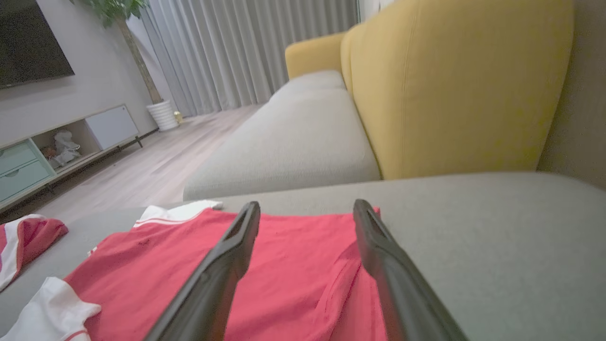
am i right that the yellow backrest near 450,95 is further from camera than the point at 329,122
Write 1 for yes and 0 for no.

0

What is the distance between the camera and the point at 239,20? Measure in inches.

124.8 in

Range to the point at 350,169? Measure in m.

0.578 m

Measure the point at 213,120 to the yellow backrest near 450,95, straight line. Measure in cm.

332.1 cm

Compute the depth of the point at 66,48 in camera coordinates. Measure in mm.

2202 mm

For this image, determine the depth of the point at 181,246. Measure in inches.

13.3 in

